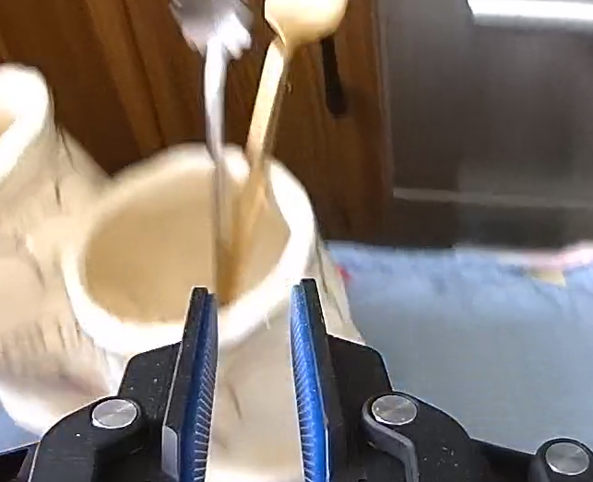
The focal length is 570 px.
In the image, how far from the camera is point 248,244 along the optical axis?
18.8 cm

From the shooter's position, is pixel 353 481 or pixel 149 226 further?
pixel 149 226

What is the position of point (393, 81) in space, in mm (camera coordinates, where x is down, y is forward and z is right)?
(-108, 377, 68)

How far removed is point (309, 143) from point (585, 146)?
0.694 ft

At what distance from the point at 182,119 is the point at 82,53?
9.9cm

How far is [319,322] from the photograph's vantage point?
0.352ft

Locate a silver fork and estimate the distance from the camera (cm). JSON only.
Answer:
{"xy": [211, 27], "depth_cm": 17.9}

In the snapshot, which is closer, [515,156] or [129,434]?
[129,434]

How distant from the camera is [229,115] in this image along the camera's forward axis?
0.434 metres

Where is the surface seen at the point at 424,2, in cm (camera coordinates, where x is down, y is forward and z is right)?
(-14.7, 32.7, 8.2)

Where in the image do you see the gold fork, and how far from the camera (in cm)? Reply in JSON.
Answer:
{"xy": [299, 17], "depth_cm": 16.9}

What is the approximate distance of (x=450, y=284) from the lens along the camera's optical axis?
27.9cm

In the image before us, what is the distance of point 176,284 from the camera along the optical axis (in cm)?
21.3

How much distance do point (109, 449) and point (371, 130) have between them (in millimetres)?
367

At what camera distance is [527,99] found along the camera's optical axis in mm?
362

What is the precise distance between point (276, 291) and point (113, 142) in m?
0.383

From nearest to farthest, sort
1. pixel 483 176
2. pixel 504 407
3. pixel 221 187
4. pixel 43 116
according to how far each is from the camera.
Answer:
pixel 43 116
pixel 221 187
pixel 504 407
pixel 483 176

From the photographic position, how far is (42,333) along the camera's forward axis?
7.04 inches

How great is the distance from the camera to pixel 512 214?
1.452 feet
